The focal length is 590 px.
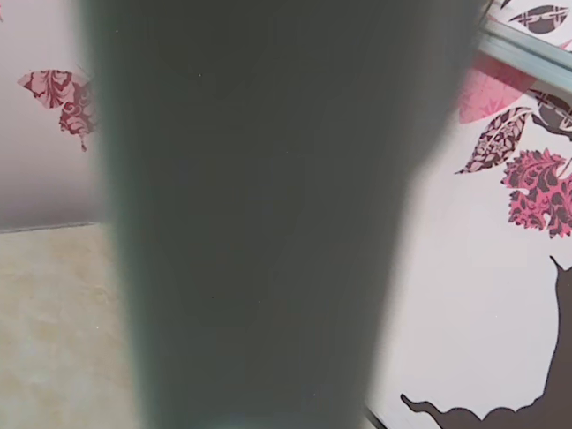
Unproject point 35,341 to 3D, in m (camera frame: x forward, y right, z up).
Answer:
(0.608, -0.262, -0.121)

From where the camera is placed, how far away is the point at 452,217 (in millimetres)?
677

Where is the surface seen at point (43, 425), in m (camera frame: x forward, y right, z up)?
(0.534, -0.221, -0.177)

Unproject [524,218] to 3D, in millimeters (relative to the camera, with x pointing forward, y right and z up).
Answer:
(623, 240, -1)

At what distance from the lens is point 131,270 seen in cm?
3.7

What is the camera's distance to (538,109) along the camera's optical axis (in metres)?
0.599

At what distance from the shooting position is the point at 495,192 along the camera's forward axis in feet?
2.104

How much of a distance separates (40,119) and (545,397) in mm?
667

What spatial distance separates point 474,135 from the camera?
650 mm

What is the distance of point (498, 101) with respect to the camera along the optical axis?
0.628 metres

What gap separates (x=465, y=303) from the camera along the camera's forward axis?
67.6 cm

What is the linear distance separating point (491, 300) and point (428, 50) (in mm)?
660

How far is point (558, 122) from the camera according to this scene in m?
0.589

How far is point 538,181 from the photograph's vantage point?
1.995ft

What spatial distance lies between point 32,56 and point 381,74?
2.533 feet
